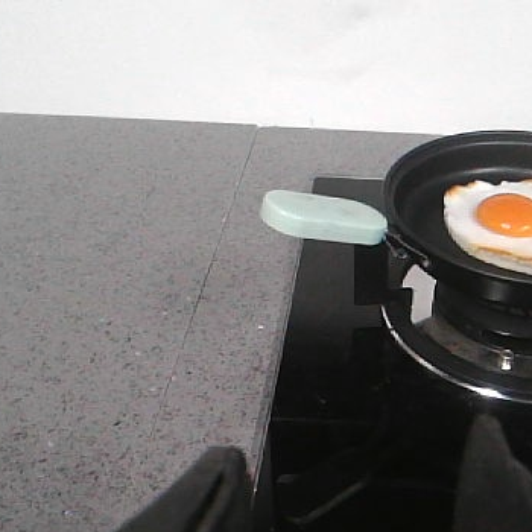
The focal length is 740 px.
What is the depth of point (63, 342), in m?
0.449
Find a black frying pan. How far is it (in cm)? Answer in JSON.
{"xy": [414, 195], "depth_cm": 44.1}
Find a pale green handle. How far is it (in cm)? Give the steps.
Position in the image: (323, 218)
Edges: (260, 210), (386, 226)
Apparent size = √((386 − 260)² + (226 − 210)²) = 127 px
Physical size ≈ 6.2 cm
Depth = focal length × physical size / apparent size = 740 × 6.2 / 127 = 36.1 cm
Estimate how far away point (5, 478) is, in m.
0.368
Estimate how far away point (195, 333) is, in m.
0.458
